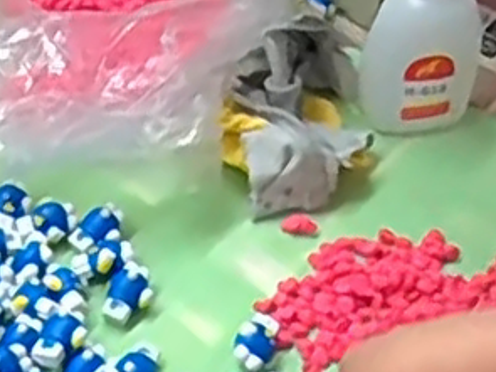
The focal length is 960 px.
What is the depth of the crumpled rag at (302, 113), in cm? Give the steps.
Endpoints: (305, 7), (305, 212)
Real span: about 8.0 cm
Span in pixels = 212 - 7 = 205 px
Depth = focal length * real span / span in pixels = 960 * 8.0 / 205 = 37.5 cm
